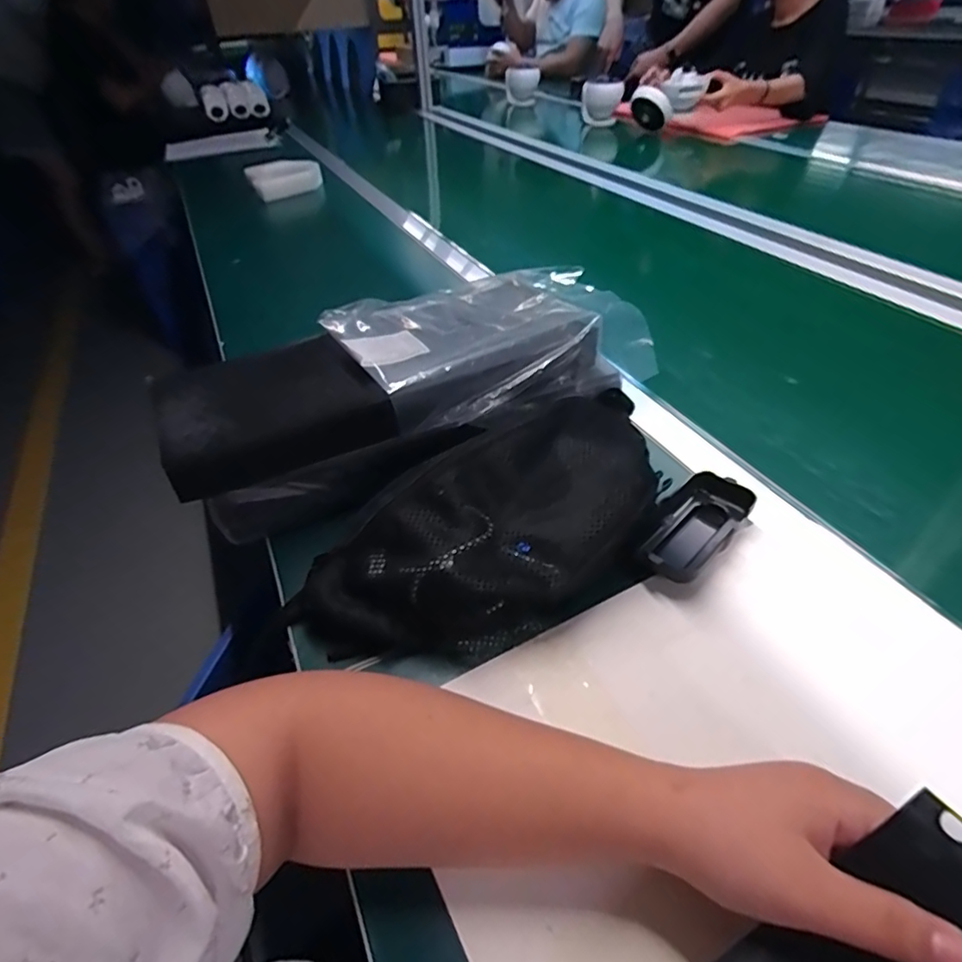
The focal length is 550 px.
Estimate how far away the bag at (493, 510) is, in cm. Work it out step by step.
Edge pixels: (287, 622), (646, 444)
Physical size ≈ 27.6 cm
Apparent size = √((646 - 287)² + (622 - 444)²) = 401 px
Distance = focal length · physical size / apparent size = 550 · 27.6 / 401 = 37.9 cm
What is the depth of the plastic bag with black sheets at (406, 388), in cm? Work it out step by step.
Edge pixels: (170, 484), (614, 296)
Physical size ≈ 44.1 cm
Apparent size = √((614 - 170)² + (484 - 296)²) = 482 px
Distance = focal length · physical size / apparent size = 550 · 44.1 / 482 = 50.3 cm
